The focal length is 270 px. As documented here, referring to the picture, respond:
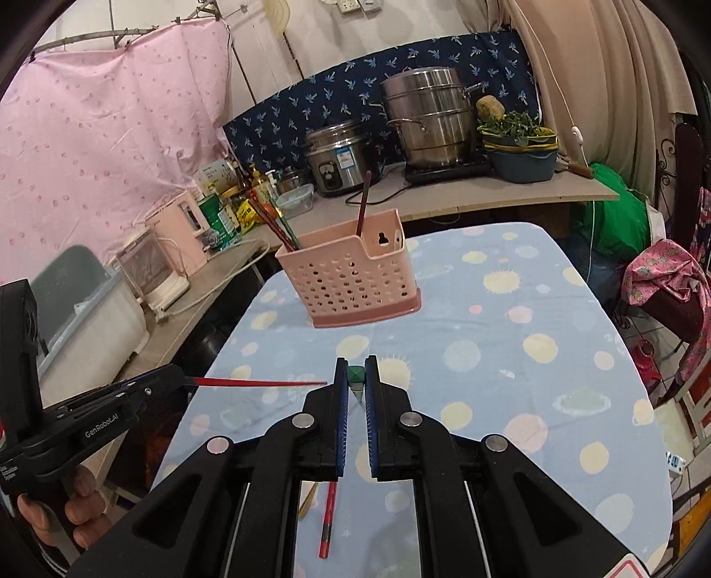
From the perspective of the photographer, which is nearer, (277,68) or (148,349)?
(148,349)

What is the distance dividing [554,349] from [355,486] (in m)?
0.275

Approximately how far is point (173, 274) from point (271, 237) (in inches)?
13.20

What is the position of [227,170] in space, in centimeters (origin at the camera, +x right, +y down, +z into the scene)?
(-64.5, -63.4, 115.1)

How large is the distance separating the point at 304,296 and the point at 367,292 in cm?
10.3

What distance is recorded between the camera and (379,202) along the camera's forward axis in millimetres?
763

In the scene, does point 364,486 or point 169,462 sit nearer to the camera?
point 364,486

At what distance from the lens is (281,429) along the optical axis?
0.068 m

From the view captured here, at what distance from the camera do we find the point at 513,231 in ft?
1.640

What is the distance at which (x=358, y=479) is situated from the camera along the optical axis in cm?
24.1

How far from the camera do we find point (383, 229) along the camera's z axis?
0.399 metres

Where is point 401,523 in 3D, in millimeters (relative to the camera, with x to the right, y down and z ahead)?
(40, 207, 189)

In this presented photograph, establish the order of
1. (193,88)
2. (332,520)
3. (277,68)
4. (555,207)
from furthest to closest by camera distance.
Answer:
1. (277,68)
2. (193,88)
3. (555,207)
4. (332,520)

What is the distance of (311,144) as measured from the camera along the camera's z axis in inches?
34.02

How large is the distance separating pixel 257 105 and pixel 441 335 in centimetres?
128.1

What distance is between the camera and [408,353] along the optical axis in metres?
0.353

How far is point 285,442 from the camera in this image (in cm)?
6.4

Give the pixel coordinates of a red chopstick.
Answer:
[258,383]
